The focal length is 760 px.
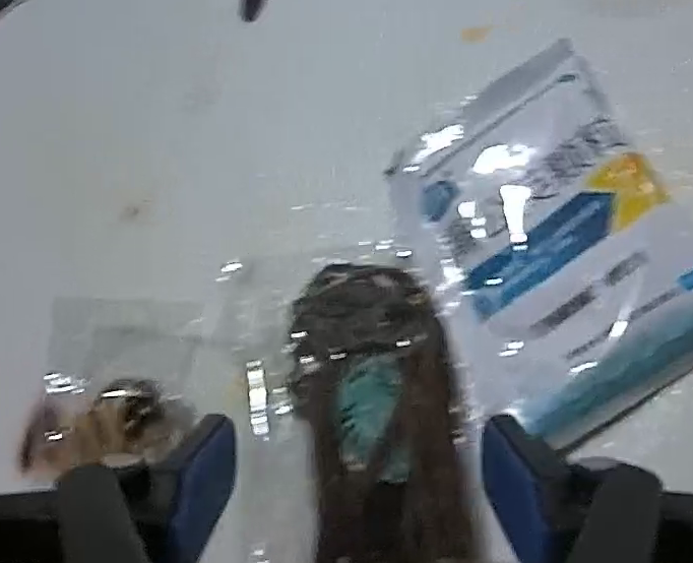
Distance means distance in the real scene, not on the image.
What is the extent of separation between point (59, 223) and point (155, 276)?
0.076 metres

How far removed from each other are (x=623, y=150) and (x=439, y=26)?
0.287 ft

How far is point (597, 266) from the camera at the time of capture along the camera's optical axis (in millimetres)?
175

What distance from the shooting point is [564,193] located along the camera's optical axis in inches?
7.40

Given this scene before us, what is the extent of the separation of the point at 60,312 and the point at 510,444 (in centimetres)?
22.6

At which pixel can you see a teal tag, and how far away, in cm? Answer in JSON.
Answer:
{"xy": [370, 431], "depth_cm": 18.7}

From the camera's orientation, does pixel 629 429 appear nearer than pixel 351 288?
Yes

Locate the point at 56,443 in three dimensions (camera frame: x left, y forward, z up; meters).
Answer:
(0.109, 0.266, -0.062)

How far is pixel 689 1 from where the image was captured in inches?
7.69

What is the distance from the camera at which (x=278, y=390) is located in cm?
22.4

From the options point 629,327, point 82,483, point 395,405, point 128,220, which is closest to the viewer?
point 82,483

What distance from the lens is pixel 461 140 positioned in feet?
0.694

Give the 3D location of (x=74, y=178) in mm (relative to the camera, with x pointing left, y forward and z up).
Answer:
(120, 318, 45)

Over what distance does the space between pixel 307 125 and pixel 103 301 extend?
0.339 ft

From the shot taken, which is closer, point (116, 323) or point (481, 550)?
point (481, 550)

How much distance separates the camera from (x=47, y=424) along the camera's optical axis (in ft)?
0.897

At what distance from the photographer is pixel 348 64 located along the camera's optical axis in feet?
0.836

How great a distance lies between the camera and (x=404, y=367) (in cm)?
19.1
